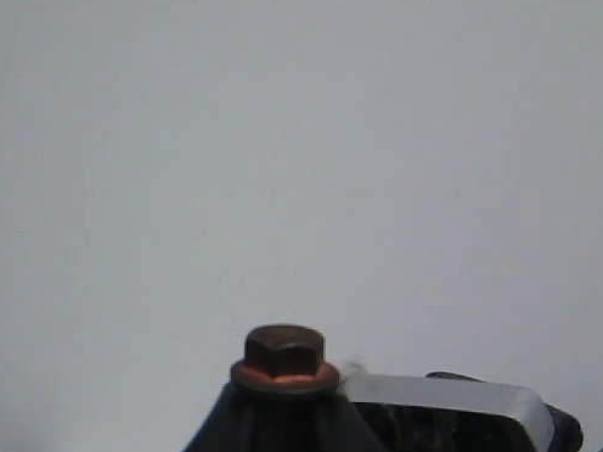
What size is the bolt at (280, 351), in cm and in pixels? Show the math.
Real size ~ 1.4 cm
Edge pixels: (244, 351), (323, 351)
Size in pixels = 323 - 244 = 79 px
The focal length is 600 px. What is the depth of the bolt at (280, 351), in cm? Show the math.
Distance = focal length * real size / size in pixels = 600 * 1.4 / 79 = 10.6 cm
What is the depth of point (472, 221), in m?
0.572
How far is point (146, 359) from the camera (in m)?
0.717
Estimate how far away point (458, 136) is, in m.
0.559
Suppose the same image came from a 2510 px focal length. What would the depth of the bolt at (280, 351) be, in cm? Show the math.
Distance = focal length * real size / size in pixels = 2510 * 1.4 / 79 = 44.5 cm
